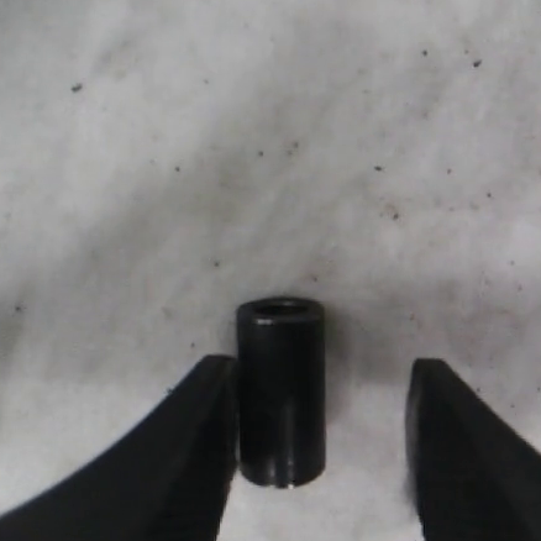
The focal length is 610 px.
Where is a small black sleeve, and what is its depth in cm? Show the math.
Location: (282, 392)
Edges: (280, 297), (280, 488)
Size in the image = 488 - 297 = 191 px
Real size ≈ 3.6 cm
Depth = focal length × real size / size in the image = 610 × 3.6 / 191 = 11.5 cm
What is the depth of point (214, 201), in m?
0.122
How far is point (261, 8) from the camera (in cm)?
11.8
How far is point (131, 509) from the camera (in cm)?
6.7
